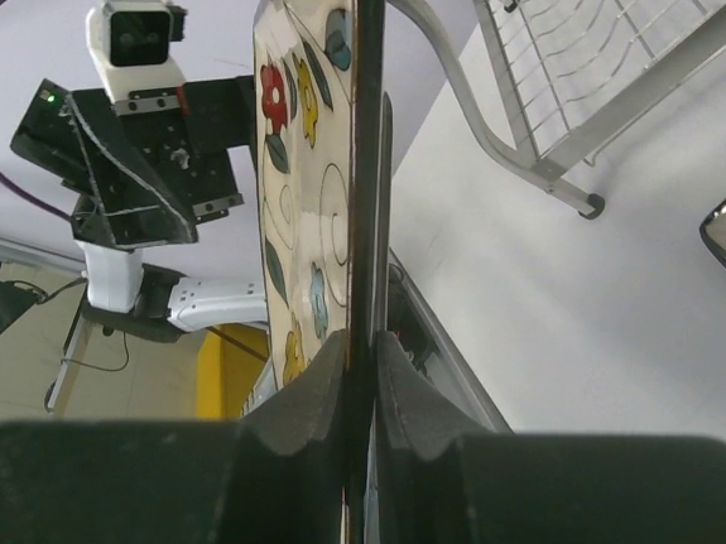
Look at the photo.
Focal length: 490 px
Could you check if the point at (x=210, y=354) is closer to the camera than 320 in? yes
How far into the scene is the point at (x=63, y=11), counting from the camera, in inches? Approximately 28 in.
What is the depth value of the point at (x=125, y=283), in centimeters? I'd say 59 cm.
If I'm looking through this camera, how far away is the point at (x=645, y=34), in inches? Roughly 18 in.
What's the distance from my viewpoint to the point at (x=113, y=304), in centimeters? It's 61 cm away.
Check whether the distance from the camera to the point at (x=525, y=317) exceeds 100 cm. no
